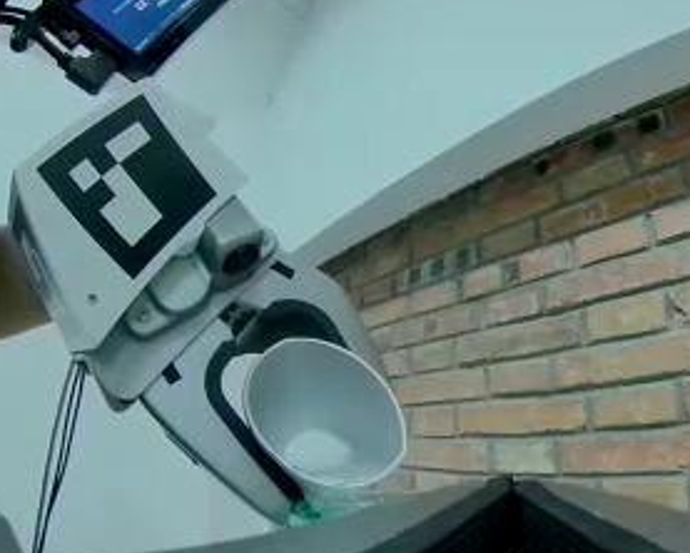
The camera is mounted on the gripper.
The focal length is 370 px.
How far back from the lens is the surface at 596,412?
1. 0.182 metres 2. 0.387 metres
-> 2. 0.387 metres
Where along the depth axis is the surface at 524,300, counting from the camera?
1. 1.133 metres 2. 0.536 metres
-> 2. 0.536 metres
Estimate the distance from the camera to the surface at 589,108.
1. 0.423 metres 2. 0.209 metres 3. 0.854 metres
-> 1. 0.423 metres
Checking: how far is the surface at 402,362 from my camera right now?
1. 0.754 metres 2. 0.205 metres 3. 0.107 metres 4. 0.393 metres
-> 1. 0.754 metres
